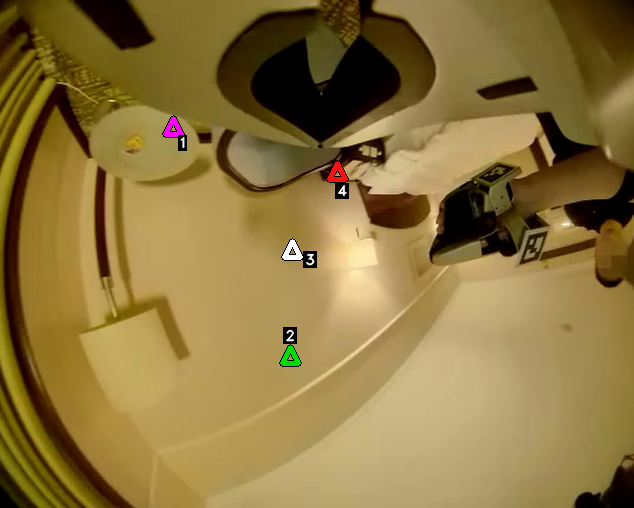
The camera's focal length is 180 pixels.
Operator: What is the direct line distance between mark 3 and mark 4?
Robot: ~0.72 metres
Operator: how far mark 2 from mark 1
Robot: ~1.51 metres
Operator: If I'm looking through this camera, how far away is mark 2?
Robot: ~1.25 metres
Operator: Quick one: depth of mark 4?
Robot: ~1.37 metres
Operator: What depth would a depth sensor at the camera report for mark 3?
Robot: ~1.35 metres
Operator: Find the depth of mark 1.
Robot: ~0.50 metres
